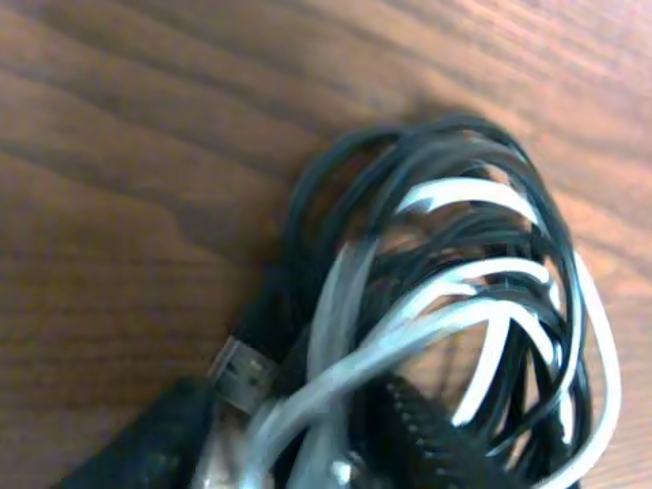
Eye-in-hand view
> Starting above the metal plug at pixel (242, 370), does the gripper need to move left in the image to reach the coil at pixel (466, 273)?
no
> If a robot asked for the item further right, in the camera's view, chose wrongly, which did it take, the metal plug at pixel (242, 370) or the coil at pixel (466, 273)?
the metal plug
